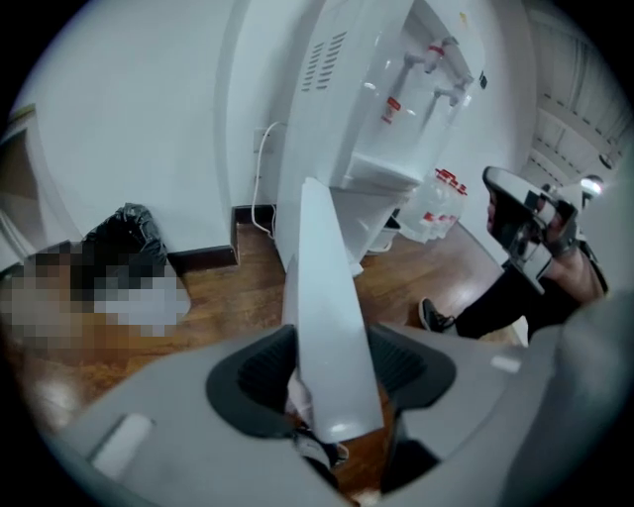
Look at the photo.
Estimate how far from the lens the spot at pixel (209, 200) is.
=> 30.6 cm
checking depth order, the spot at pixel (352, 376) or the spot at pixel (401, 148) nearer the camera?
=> The spot at pixel (352, 376)
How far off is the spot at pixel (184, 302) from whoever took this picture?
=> 32.5 cm
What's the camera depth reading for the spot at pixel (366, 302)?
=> 54.1 cm
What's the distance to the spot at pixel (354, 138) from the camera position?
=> 17.2 cm
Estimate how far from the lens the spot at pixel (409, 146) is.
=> 24.4 cm
